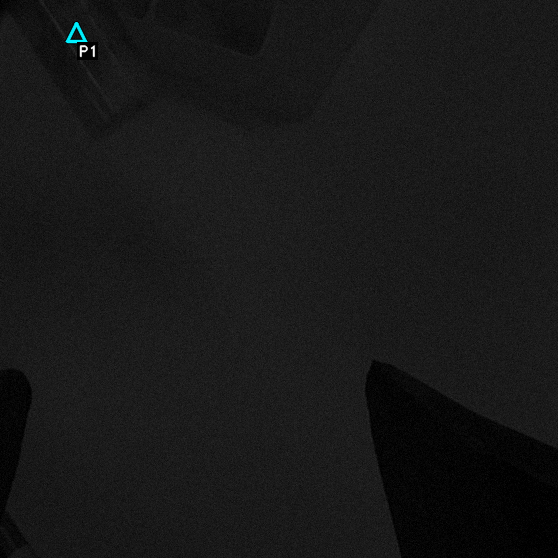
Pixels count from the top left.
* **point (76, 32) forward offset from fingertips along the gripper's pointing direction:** 12.6 centimetres
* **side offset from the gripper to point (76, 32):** 4.4 centimetres left
